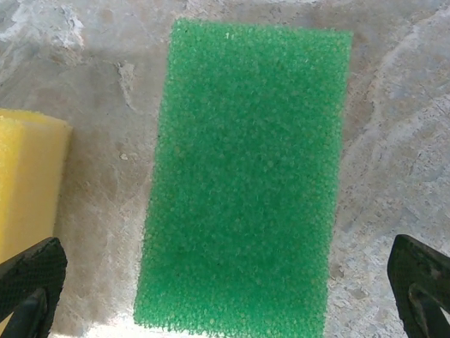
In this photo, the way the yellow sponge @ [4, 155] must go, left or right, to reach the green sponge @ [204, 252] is right.
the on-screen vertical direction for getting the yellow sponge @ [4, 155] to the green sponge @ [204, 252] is down
